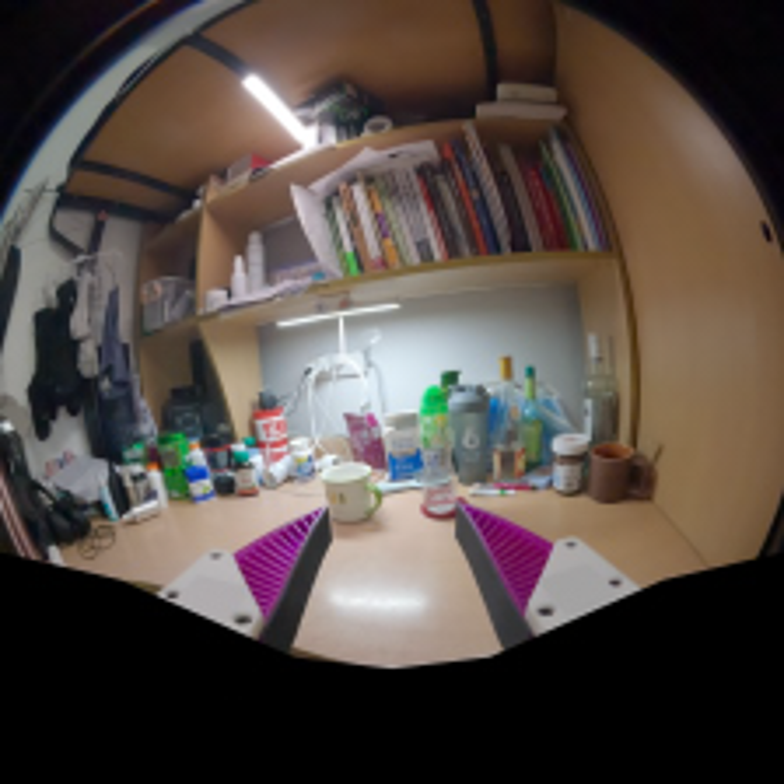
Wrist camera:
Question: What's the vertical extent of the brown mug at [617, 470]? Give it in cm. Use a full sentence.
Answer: In this pose, the height of the brown mug at [617, 470] is 8.6 cm.

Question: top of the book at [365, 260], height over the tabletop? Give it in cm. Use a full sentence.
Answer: The top of the book at [365, 260] is 69.2 cm above the tabletop.

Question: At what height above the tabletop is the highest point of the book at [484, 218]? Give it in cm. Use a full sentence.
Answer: Measured up from the tabletop, the highest point of the book at [484, 218] is at 74.7 cm.

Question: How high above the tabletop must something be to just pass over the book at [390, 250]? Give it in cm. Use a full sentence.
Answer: The top of the book at [390, 250] is 70.7 cm above the tabletop.

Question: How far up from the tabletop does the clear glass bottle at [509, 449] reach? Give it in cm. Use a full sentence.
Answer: In this pose, the height of the clear glass bottle at [509, 449] is 22.7 cm.

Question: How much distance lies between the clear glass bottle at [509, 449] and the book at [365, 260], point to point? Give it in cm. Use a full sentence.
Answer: Between the clear glass bottle at [509, 449] and the book at [365, 260], the distance is 49.6 cm.

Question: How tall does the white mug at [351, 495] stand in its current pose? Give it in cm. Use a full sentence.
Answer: In this pose, the height of the white mug at [351, 495] is 8.9 cm.

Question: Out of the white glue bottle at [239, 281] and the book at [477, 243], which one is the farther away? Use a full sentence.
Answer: Between the book at [477, 243] and the white glue bottle at [239, 281], the one that lies farther from the camera is the white glue bottle.

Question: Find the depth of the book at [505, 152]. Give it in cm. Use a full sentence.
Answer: Relative to the camera, the book at [505, 152] sits at a depth of 46.9 cm.

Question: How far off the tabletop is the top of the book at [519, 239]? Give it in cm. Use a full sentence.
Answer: The top of the book at [519, 239] is 67.4 cm above the tabletop.

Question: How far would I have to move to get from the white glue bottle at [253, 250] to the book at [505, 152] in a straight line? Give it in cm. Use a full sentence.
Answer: The white glue bottle at [253, 250] and the book at [505, 152] are 70.9 cm apart.

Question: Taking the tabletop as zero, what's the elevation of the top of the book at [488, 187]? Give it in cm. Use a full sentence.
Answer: Measured up from the tabletop, the highest point of the book at [488, 187] is at 75.1 cm.

